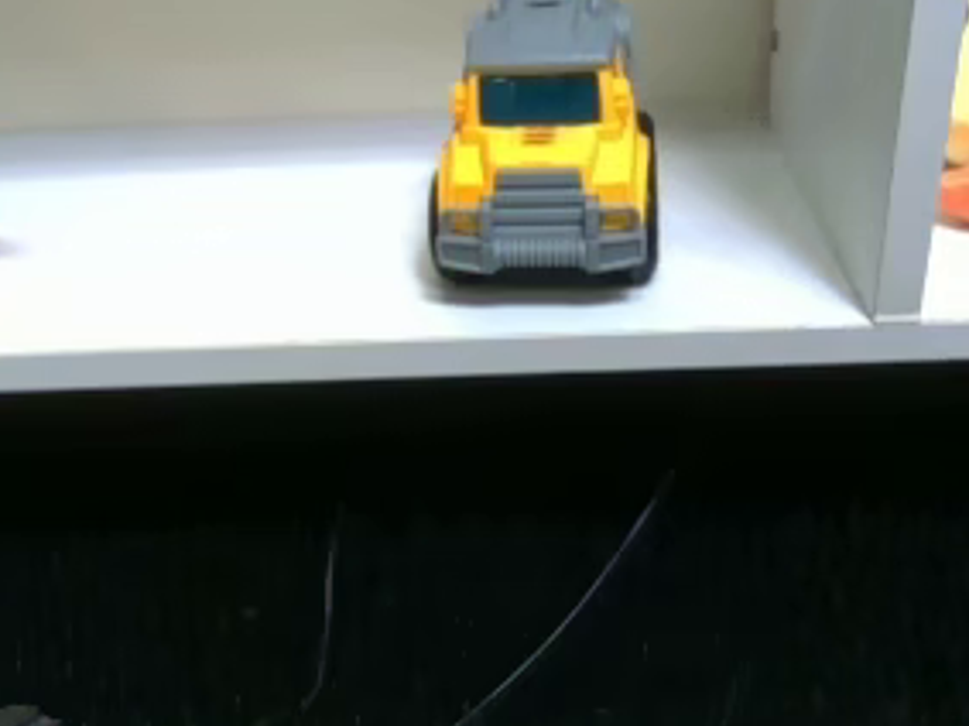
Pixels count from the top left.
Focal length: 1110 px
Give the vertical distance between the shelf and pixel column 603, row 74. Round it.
about 6 cm
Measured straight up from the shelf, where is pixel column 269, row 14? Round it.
about 4 cm
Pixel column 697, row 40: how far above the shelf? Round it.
about 2 cm
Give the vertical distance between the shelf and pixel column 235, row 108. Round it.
about 0 cm
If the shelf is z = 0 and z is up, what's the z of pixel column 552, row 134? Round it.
about 4 cm
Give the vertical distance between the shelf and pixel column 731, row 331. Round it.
about 0 cm
